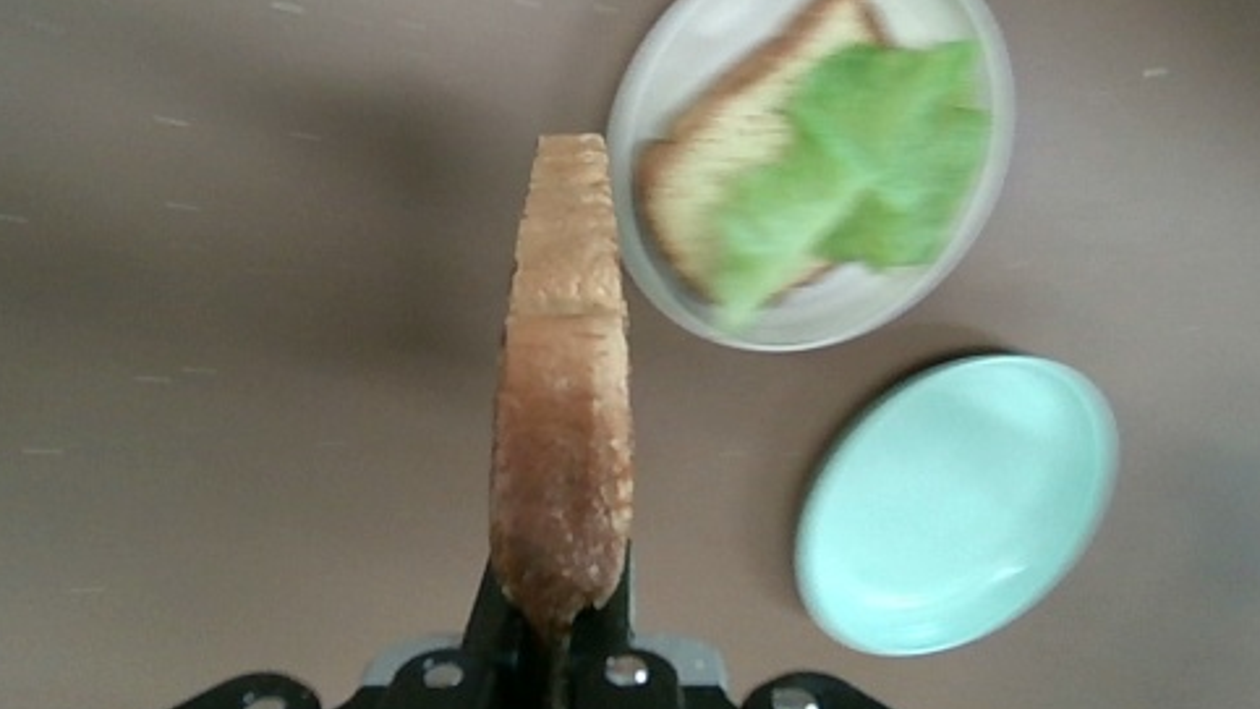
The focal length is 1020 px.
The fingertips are 0.28 meters off the table.
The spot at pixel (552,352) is 0.29 meters above the table.
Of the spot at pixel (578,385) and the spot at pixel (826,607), the spot at pixel (826,607) is lower.
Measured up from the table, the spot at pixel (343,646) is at 0.00 meters.
